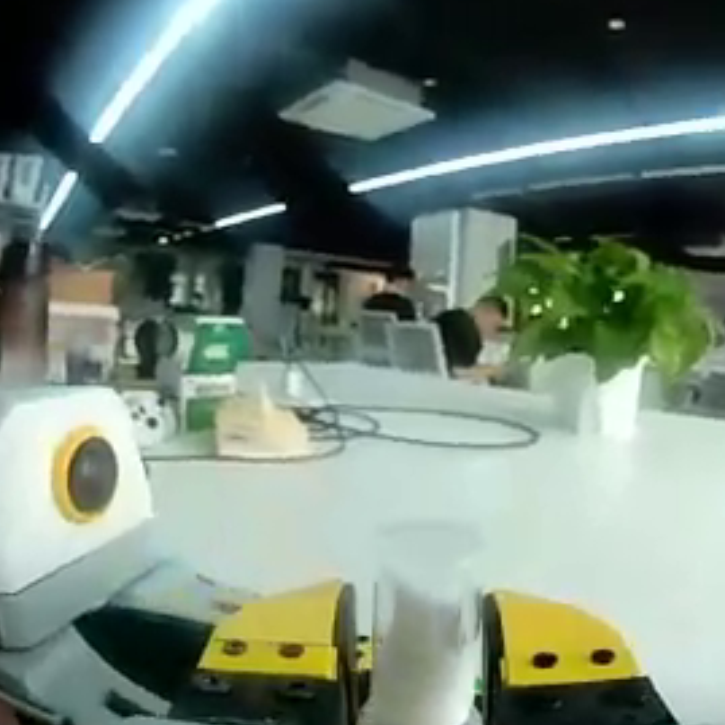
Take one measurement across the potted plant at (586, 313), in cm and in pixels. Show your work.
Real size ≈ 26.6 cm
Edges: (521, 252), (643, 366)
Size in pixels = √((643 - 521)² + (366 - 252)²) = 167 px
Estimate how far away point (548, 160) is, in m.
4.69
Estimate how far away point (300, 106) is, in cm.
395.8
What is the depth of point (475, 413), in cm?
103.6
